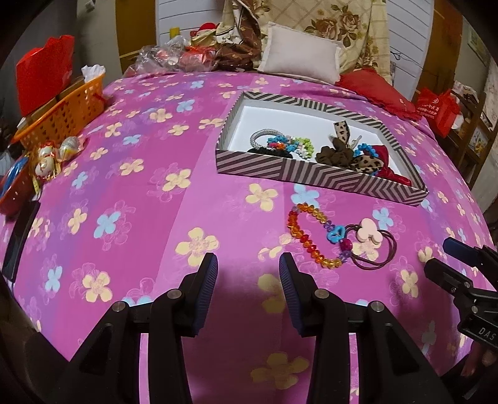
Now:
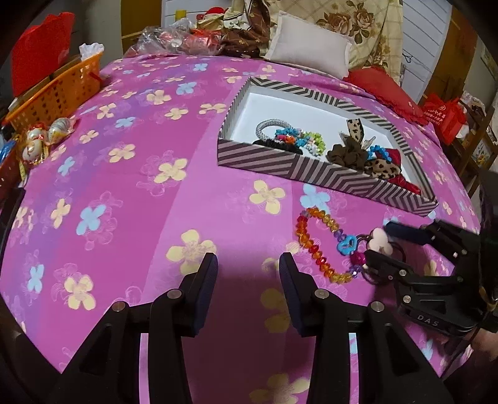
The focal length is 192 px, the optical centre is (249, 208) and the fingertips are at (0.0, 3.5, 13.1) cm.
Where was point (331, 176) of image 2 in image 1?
[318, 174]
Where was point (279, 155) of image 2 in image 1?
[271, 159]
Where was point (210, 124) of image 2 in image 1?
[209, 138]
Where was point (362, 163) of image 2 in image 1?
[347, 161]
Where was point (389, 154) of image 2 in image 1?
[375, 150]
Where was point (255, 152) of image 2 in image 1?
[249, 158]
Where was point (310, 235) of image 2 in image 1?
[300, 227]
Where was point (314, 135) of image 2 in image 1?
[303, 140]
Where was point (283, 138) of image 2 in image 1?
[274, 145]
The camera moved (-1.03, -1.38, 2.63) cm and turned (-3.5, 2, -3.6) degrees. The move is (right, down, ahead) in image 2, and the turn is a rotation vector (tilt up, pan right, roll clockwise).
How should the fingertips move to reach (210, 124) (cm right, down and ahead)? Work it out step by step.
In image 1: (209, 138)
Lens distortion: small
Corrected for the turn = (209, 138) rotated by (3.5, -2, 3.6) degrees = (206, 121)
Shift in x = 206 - 210 = -4 px, too small to triangulate
Depth: about 25.1 cm
Right of the camera: about -5.5 cm
Down from the camera: about -12.0 cm
Offset = (right, down, depth) - fingertips = (-5.5, -12.0, 25.1) - (0.0, 3.5, 13.1) = (-5.5, -15.5, 12.0) cm
Would the fingertips close on that exact spot? no
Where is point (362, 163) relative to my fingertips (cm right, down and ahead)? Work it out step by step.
In image 1: (347, 161)
Lens distortion: too large to triangulate
Depth: about 19.0 cm
Right of the camera: about 13.2 cm
Down from the camera: about -5.3 cm
Offset = (right, down, depth) - fingertips = (13.2, -5.3, 19.0) - (0.0, 3.5, 13.1) = (13.2, -8.8, 5.9) cm
Would the fingertips close on that exact spot? no
